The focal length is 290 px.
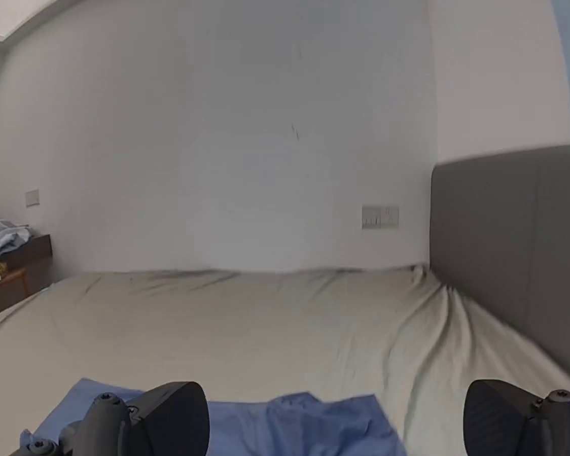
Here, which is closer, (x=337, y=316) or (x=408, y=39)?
(x=337, y=316)

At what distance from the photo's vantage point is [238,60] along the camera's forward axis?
128.0 cm

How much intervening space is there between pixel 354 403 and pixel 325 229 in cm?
96.5

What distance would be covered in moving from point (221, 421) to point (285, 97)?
1.281m

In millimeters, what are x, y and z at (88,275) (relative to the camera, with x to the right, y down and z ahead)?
(-1150, 238, 1428)

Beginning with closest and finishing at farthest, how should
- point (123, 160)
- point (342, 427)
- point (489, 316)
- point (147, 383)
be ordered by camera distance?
point (342, 427), point (147, 383), point (489, 316), point (123, 160)

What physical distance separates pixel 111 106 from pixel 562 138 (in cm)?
193.6

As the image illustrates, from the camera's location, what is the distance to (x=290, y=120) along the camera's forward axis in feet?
4.243

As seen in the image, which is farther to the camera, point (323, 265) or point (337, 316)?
point (323, 265)

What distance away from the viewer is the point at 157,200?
1.405 m

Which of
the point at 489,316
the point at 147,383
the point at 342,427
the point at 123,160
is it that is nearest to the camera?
the point at 342,427

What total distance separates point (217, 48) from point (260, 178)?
72.5cm

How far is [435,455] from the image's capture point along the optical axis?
296 mm

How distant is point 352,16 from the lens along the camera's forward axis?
1.190 metres

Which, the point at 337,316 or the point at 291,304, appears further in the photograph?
the point at 291,304

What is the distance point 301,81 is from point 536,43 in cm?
100.1

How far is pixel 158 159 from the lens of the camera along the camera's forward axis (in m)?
1.380

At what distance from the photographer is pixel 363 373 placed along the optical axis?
54.6 centimetres

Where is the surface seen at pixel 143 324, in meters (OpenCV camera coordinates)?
(-0.466, 0.294, 0.835)

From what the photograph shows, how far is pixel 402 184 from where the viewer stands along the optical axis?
127.0 cm

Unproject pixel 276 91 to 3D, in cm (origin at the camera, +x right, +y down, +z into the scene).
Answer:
(-5.9, -64.7, 128.2)

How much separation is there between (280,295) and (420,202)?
793 mm

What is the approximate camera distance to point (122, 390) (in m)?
0.498
